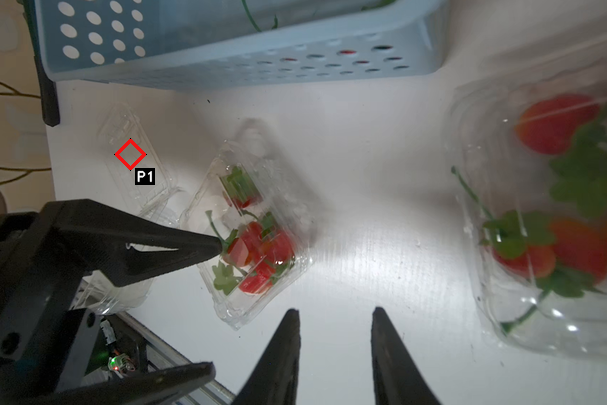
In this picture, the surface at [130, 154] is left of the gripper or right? left
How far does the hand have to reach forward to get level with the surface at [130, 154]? about 0.211 m
